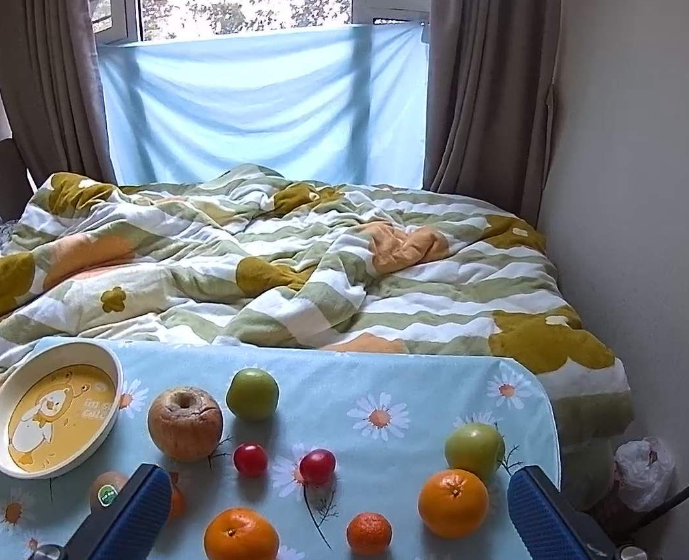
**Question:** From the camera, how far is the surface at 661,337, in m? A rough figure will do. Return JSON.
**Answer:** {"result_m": 0.66}

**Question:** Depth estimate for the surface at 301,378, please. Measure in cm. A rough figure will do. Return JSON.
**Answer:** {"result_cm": 43}

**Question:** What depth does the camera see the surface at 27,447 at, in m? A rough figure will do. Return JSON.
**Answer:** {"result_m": 0.32}

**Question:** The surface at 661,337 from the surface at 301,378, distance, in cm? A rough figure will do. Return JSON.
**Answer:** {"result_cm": 77}

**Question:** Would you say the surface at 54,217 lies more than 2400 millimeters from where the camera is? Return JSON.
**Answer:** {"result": false}

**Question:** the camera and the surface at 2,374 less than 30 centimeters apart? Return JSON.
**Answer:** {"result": false}

